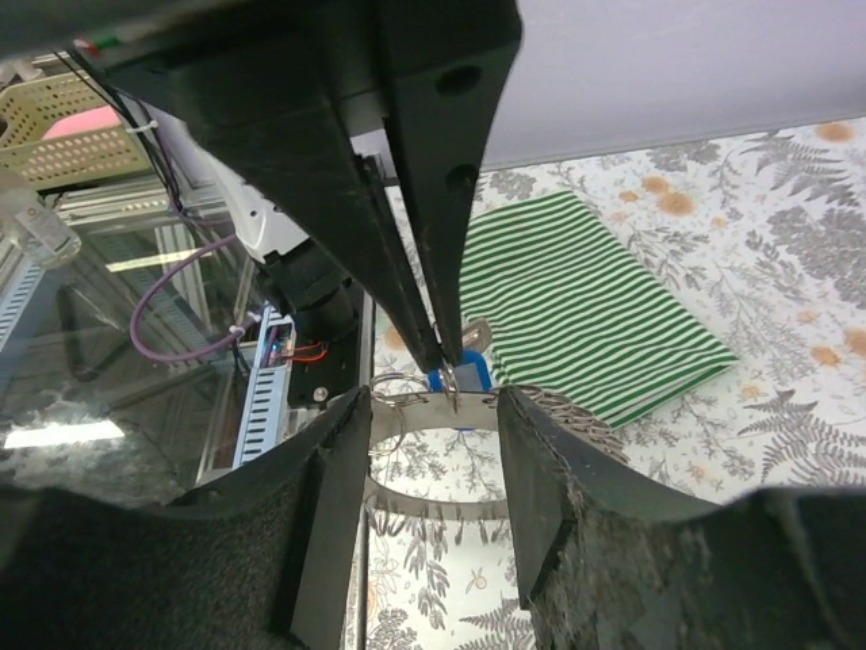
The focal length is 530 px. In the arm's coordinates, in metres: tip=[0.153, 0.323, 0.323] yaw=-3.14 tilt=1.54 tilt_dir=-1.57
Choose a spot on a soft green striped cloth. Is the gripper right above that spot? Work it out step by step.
Soft green striped cloth: pixel (587, 328)
Going straight down, the gripper lands at: (435, 397)
Offset right in the image ≈ 0.103 m
Offset up in the image ≈ 0.247 m
Image right, in the arm's axes = (cos(yaw), sin(yaw)) = (cos(-3.14), sin(-3.14)) = (-1.000, -0.002)
Image up, in the arm's axes = (-sin(yaw), cos(yaw)) = (0.002, -1.000)
Move = offset right * image right + offset up * image up = 0.103 * (-1.000, -0.002) + 0.247 * (0.002, -1.000) = (-0.103, -0.247) m
Goal = tip + move = (0.153, 0.323) + (-0.103, -0.247) = (0.050, 0.076) m
Distance to move = sqrt((-0.103)^2 + (-0.247)^2) = 0.268 m
Lined up (within 0.02 m)? 0.268 >= 0.02, so no
